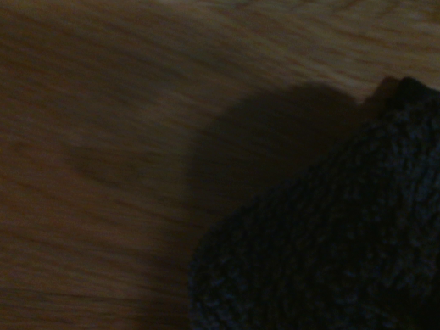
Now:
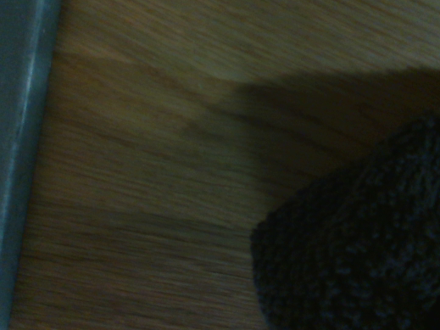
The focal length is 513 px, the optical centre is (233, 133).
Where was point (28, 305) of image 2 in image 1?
out of view
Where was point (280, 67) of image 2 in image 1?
out of view
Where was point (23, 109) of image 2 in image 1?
out of view
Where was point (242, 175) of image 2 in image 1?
out of view
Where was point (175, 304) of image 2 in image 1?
out of view
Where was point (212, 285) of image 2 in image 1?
out of view
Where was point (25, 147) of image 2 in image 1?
out of view
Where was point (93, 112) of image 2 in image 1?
out of view
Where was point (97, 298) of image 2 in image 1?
out of view
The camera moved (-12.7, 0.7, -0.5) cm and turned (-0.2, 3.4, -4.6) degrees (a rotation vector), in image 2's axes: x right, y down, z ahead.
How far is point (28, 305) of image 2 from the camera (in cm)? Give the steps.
Match in image 1: out of view, so can't triangulate
Depth by eye: about 17.5 cm
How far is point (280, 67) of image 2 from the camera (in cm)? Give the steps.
Match in image 1: out of view, so can't triangulate
Depth by eye: about 17.5 cm
